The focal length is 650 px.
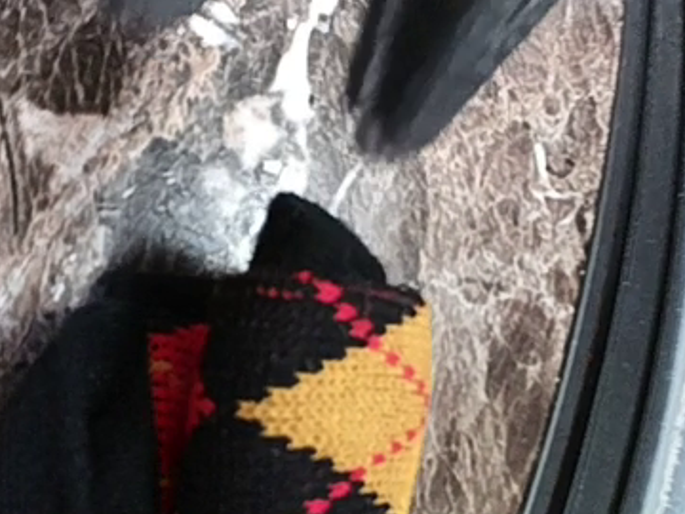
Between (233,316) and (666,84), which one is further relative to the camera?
(666,84)

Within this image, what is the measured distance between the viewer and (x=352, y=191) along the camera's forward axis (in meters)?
0.127

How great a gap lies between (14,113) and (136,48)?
0.080 feet

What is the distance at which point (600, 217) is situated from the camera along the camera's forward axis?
177mm

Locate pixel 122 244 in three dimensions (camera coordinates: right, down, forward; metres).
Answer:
(-0.034, -0.002, 0.099)

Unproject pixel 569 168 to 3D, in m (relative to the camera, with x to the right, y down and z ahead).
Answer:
(0.062, -0.025, 0.172)

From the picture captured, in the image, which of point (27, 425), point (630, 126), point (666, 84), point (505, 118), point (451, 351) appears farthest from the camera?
point (666, 84)

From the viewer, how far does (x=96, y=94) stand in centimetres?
9.9

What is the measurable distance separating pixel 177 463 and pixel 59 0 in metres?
0.077

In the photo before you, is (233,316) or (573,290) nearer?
(233,316)

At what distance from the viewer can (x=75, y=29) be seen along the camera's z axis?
0.322ft

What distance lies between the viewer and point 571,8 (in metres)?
0.188

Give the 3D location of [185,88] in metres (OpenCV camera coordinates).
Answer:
(-0.027, -0.030, 0.109)

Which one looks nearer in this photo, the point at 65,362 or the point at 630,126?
the point at 65,362

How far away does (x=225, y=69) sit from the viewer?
11.4cm

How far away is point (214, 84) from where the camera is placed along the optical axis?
0.112 m

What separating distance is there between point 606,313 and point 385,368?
113mm

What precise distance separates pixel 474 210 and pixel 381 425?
2.96 inches

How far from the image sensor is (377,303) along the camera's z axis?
3.39 inches

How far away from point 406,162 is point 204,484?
0.082 m

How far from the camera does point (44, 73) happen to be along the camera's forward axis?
9.5 centimetres

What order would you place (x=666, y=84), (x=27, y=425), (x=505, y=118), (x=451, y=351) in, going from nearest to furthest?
(x=27, y=425) < (x=451, y=351) < (x=505, y=118) < (x=666, y=84)

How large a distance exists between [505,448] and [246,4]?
0.362ft
